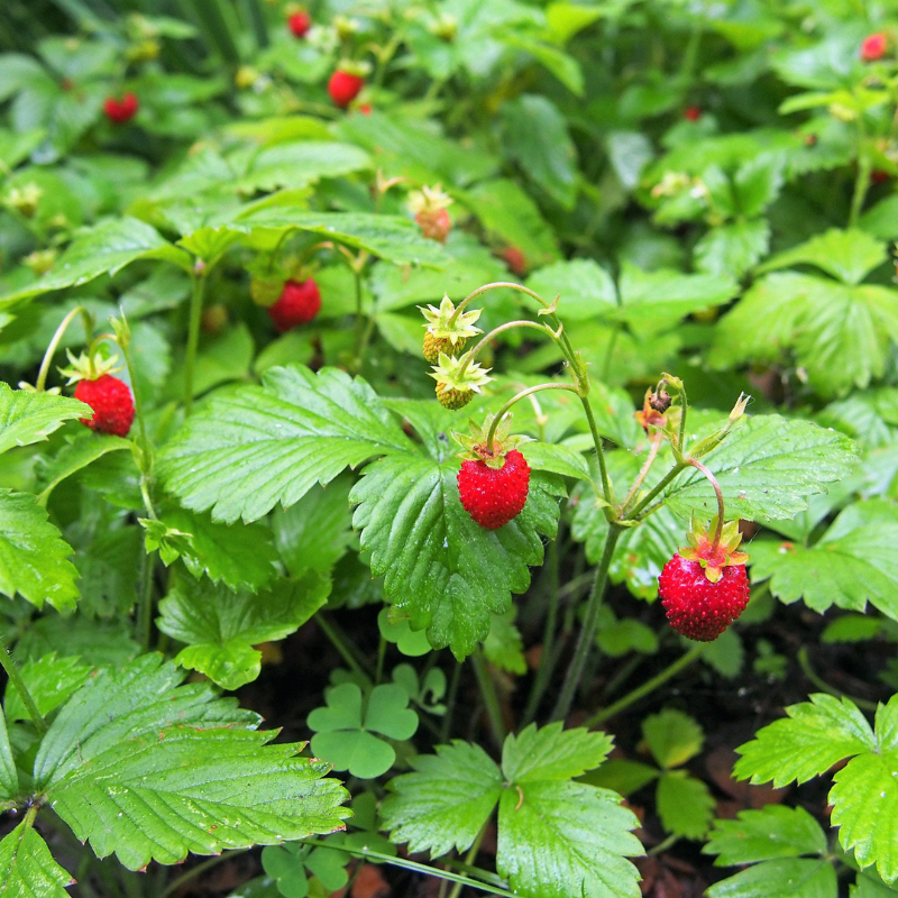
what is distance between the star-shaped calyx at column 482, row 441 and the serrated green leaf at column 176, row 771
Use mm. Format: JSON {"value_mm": 68}
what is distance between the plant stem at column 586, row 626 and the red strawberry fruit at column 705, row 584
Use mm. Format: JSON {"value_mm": 38}
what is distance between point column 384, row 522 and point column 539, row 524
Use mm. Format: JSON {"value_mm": 24}
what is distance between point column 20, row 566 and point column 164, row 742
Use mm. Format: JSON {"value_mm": 36}
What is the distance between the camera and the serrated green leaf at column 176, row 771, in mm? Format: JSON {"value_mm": 184}
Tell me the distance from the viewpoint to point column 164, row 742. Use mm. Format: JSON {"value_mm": 189}
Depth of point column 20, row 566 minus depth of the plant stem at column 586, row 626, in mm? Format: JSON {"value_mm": -37}
